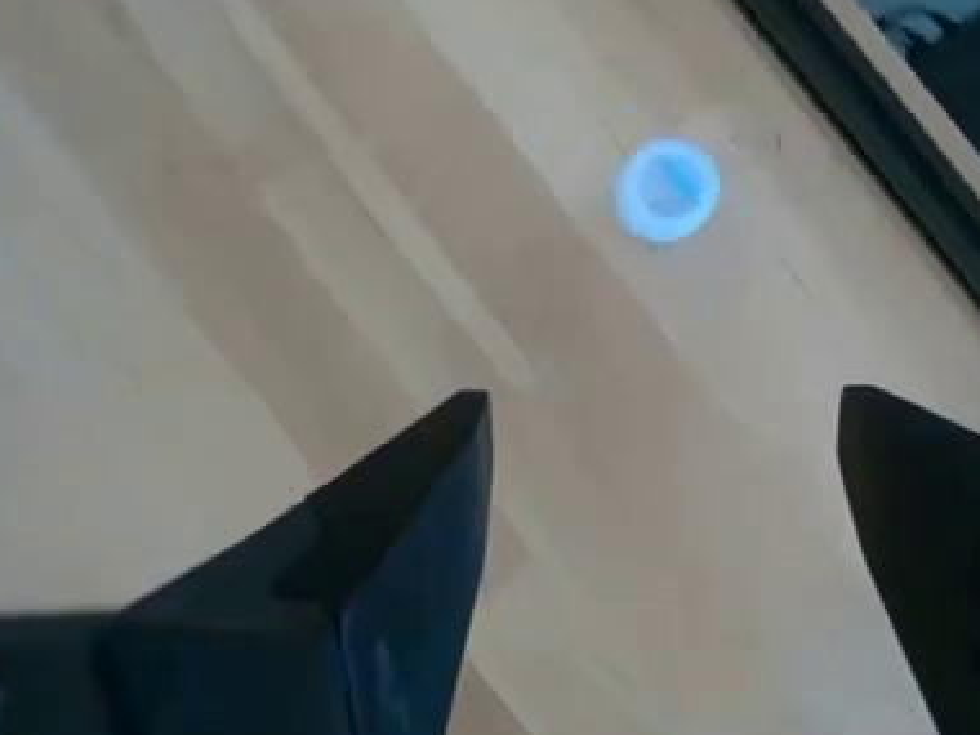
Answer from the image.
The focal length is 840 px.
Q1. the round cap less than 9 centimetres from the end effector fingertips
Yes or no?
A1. no

